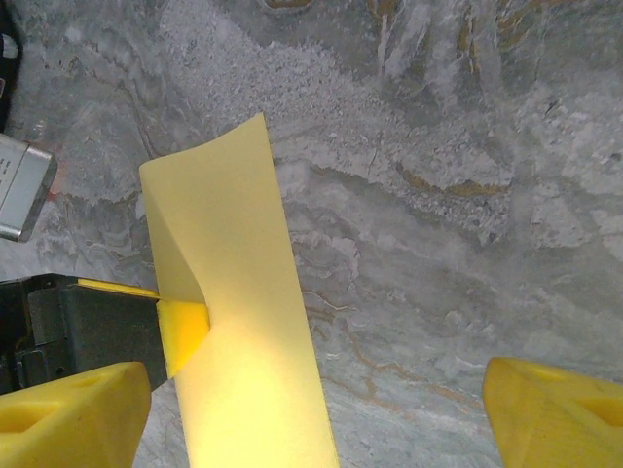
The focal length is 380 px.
The 3D distance between the spot at pixel (x=344, y=364) and the spot at pixel (x=40, y=431) comes to 0.12 m.
From the camera's viewpoint, the closer of the spot at pixel (x=91, y=56) and the spot at pixel (x=294, y=323) is the spot at pixel (x=294, y=323).
The spot at pixel (x=40, y=431) appears at a camera distance of 0.06 m.
The spot at pixel (x=344, y=364) appears at a camera distance of 0.16 m.
The segment joining the spot at pixel (x=294, y=323) and the spot at pixel (x=91, y=56) has a length of 0.27 m.
The spot at pixel (x=534, y=92) lies at roughly 0.11 m from the camera.
The z-distance from the camera to the spot at pixel (x=585, y=69) is 0.11 m.
The spot at pixel (x=243, y=110) is at a depth of 0.19 m.
